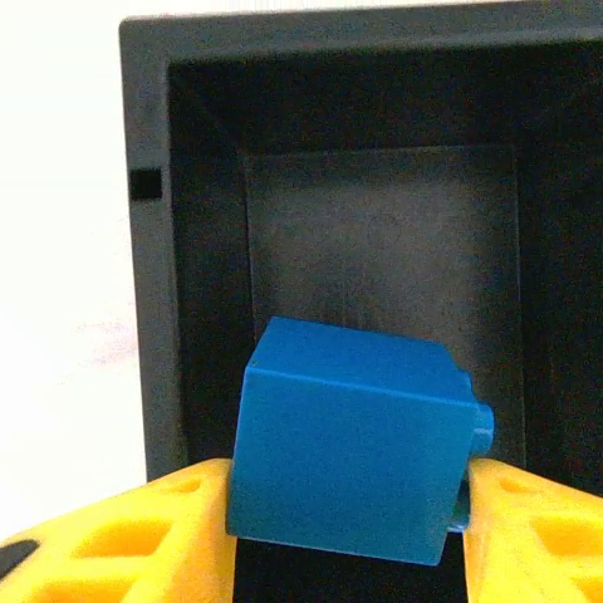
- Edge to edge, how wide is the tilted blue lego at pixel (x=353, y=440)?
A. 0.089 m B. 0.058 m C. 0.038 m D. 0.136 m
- C.
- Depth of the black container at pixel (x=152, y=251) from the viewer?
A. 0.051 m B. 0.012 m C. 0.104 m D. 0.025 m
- C.
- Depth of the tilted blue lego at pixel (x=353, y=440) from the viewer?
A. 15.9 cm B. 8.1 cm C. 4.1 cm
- B.
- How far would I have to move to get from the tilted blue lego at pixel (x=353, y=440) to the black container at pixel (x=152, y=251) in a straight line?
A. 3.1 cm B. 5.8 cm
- B.
